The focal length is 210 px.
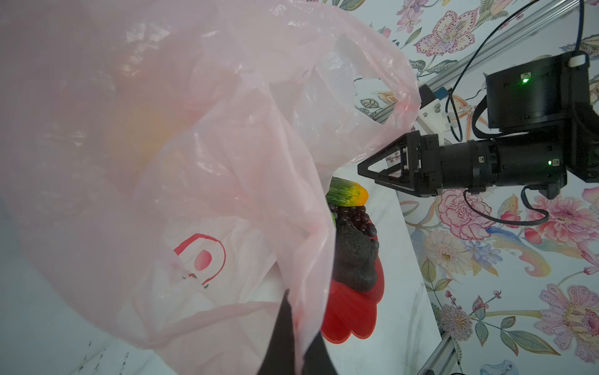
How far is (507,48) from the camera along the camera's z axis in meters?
0.629

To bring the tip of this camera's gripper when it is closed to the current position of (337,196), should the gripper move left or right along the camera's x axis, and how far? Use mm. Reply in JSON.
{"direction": "right", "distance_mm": 69}

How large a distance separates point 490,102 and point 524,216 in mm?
558

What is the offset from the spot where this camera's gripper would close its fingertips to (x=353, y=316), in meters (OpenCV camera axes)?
(0.091, 0.149, 0.240)

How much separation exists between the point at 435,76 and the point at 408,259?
0.596 metres

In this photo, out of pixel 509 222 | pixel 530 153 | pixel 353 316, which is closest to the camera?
pixel 530 153

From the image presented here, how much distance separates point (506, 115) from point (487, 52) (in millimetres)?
652

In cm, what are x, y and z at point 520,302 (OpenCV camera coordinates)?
(59.5, 29.5, 55.5)

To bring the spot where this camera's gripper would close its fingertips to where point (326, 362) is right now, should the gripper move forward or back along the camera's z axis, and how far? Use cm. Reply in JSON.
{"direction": "back", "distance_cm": 3.5}

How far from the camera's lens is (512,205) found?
58.9 cm

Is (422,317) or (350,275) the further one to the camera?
(422,317)

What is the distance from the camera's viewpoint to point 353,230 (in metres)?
0.346

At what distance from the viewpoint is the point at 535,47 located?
0.589 meters

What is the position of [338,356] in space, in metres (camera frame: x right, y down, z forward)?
(0.067, 0.263, 0.339)

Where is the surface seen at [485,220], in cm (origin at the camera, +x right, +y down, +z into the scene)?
(56.3, 10.3, 62.4)

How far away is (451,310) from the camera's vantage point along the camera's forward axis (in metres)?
0.656

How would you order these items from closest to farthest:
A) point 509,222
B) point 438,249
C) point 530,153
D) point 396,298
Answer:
point 530,153 < point 396,298 < point 509,222 < point 438,249

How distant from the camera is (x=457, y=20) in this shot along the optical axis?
56.8 centimetres

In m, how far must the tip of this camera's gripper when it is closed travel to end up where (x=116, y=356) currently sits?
0.200

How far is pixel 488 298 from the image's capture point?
23.69 inches

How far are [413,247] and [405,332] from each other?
13.03 inches

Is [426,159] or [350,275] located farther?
[350,275]

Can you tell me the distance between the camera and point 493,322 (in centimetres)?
58.8

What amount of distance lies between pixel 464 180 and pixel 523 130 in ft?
0.220

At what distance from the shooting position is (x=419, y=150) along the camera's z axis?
0.252m

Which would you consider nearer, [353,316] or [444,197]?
[353,316]

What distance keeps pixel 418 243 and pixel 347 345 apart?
525 millimetres
